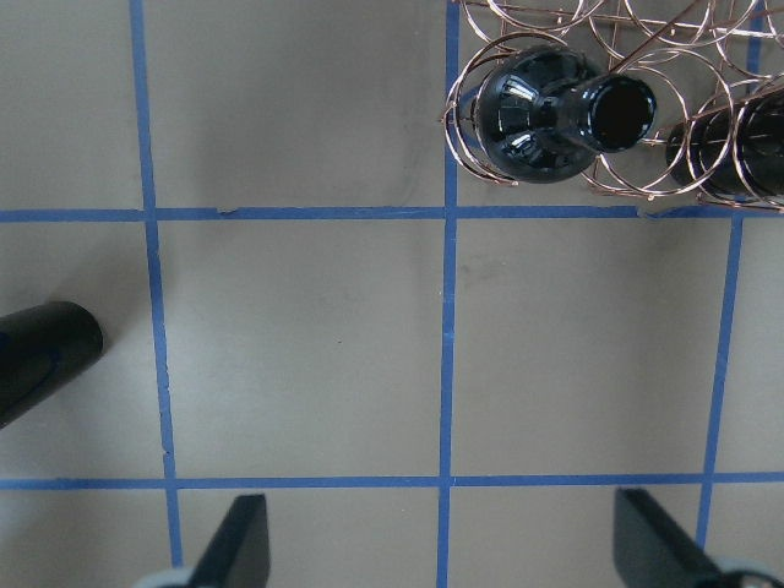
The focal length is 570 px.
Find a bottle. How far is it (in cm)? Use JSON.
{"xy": [551, 110], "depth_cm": 25.4}
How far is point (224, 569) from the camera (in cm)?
11.0
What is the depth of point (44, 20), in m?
0.430
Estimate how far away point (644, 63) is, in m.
0.435
